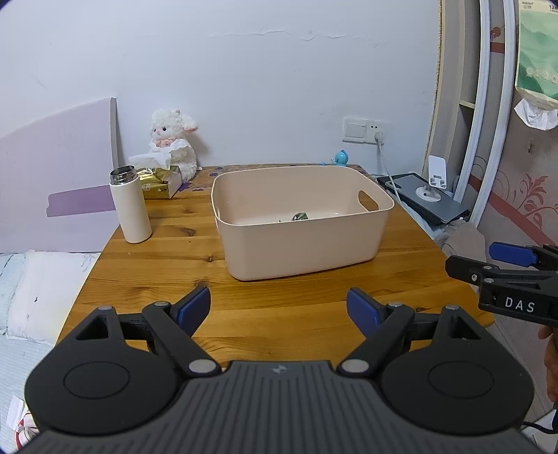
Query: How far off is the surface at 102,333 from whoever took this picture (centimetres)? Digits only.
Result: 7.9
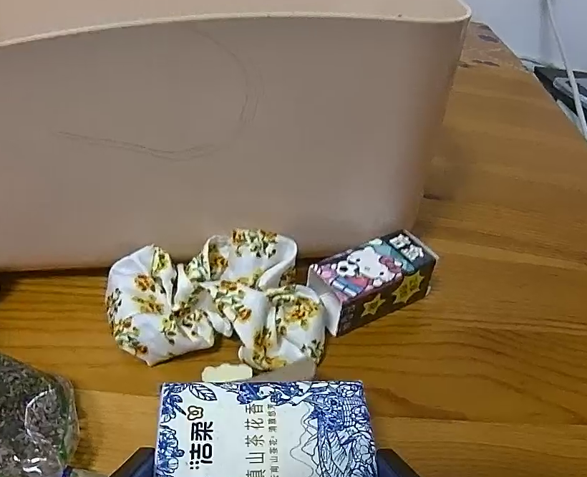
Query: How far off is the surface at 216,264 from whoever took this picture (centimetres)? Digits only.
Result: 21.6
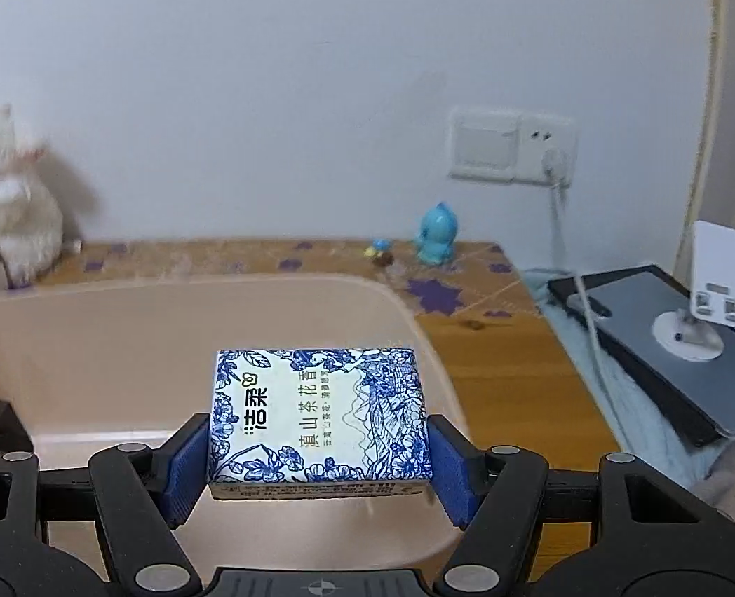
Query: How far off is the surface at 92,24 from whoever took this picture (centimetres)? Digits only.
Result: 51.9
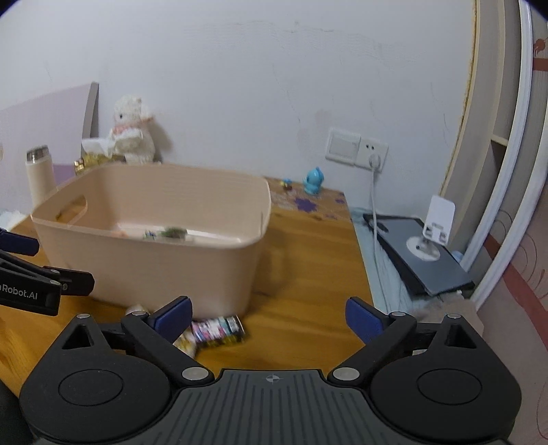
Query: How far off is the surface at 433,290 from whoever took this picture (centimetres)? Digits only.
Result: 45.7
